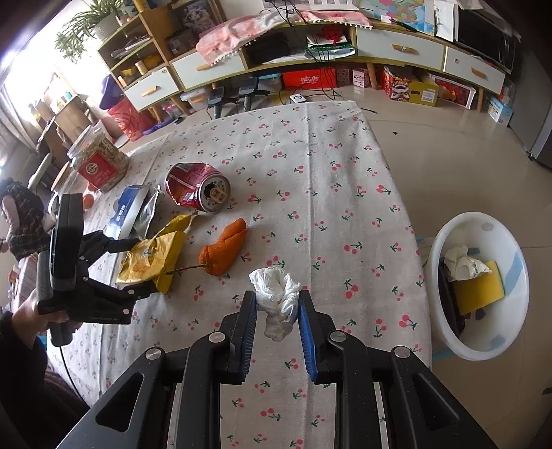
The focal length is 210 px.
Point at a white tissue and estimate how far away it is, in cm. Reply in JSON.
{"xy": [276, 290], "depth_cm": 11.6}
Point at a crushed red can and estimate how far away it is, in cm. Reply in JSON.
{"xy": [198, 186], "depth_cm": 22.6}
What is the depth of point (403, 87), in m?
0.688
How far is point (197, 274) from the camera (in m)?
0.229
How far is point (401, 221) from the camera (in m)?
0.206
